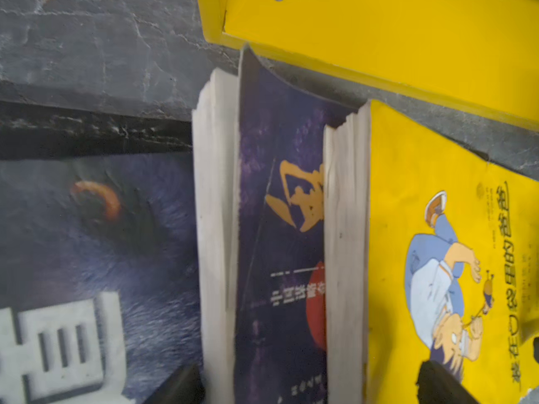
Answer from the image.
| TCP to the yellow cartoon book seen at (439,242) along tool axis (inches) | 2.1 |
| the purple book seen at (279,277) separation from fingertips (inches) | 1.3 |
| the yellow cartoon book seen at (439,242) lateral side | right |
